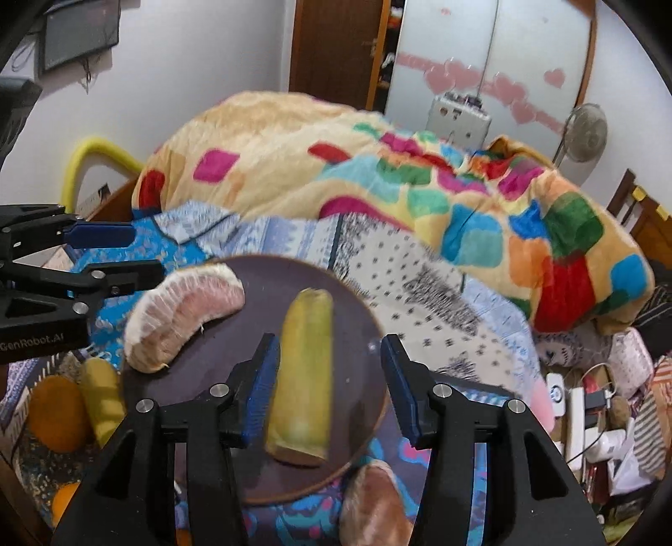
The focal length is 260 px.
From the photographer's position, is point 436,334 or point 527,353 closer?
point 436,334

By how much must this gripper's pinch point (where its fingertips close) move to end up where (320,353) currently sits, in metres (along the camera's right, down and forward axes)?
(-0.006, 0.008, 0.020)

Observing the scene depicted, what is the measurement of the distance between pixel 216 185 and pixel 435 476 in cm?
49.0

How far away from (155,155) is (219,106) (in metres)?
0.217

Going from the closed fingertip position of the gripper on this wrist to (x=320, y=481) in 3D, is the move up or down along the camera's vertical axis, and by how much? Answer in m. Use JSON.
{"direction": "down", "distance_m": 0.072}

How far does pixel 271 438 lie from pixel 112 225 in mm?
168

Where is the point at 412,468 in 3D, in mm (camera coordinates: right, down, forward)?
(56, 126, 132)

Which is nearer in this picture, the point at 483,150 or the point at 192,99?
the point at 483,150

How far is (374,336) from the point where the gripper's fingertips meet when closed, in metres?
0.061

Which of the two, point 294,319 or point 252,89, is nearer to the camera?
point 294,319

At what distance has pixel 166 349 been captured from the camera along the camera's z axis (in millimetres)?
151

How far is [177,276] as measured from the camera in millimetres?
175

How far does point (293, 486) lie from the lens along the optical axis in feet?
0.348

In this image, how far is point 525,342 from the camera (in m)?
0.326

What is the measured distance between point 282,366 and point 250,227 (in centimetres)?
28.0

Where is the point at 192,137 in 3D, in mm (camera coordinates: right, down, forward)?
(-328, -340, 497)

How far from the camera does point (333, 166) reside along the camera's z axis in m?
0.460

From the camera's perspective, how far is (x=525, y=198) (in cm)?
49.3

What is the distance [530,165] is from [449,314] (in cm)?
63.7

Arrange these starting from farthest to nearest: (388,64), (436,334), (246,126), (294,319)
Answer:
(388,64) → (246,126) → (436,334) → (294,319)

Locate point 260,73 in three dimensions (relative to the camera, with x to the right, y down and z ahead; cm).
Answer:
(-58.4, -175.7, 166.1)

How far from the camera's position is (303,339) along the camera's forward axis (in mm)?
153

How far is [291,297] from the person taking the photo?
0.687 feet

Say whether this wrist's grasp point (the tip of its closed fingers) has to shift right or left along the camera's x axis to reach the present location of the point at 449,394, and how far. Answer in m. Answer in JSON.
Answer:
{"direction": "right", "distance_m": 0.037}

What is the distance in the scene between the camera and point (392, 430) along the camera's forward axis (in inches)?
5.95

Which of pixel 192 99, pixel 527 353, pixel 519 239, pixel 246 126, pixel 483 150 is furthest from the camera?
pixel 192 99

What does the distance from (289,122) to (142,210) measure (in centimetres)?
43.6
